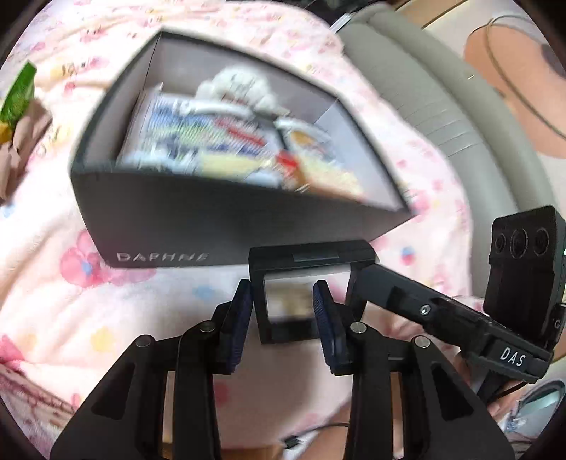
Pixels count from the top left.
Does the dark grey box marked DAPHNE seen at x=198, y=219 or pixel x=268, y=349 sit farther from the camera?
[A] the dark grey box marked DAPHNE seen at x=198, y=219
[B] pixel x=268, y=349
B
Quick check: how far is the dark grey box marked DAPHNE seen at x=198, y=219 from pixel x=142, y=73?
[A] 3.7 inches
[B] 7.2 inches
B
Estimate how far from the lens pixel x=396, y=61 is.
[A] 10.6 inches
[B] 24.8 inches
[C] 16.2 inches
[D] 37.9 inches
B
